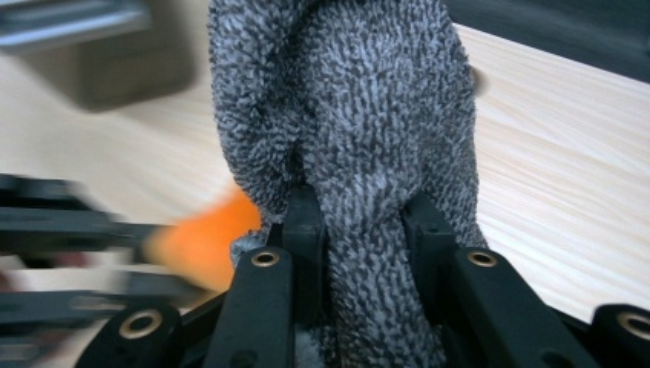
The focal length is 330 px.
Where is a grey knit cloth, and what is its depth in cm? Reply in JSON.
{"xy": [344, 83], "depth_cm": 7.5}
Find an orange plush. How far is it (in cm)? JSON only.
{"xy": [187, 247], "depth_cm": 11.8}
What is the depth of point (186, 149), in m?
0.30
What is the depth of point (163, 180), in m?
0.28
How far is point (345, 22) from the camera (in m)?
0.08
